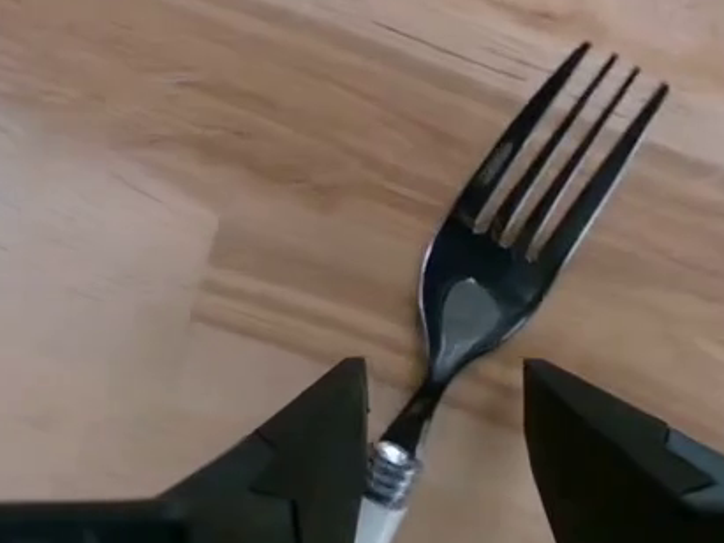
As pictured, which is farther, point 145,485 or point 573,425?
point 145,485

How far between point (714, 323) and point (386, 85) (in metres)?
0.08

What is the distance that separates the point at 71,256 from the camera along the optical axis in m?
0.12

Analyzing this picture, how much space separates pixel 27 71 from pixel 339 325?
77mm

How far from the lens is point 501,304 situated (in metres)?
0.11

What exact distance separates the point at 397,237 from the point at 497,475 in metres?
0.05

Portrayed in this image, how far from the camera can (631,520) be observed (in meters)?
0.06

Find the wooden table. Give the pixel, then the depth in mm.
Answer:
(34, 228), 115 mm

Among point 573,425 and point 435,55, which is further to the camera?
point 435,55

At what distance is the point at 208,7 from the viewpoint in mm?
110

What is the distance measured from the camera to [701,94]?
10.7 cm

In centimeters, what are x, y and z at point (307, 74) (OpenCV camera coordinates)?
(-1.0, -3.7, 11.0)

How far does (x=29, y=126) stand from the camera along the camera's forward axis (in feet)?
0.37

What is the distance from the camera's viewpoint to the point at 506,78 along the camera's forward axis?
0.11 meters

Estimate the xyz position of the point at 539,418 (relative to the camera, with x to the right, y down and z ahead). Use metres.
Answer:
(0.030, 0.024, 0.092)

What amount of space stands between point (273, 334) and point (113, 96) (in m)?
0.06

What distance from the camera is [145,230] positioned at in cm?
11.4
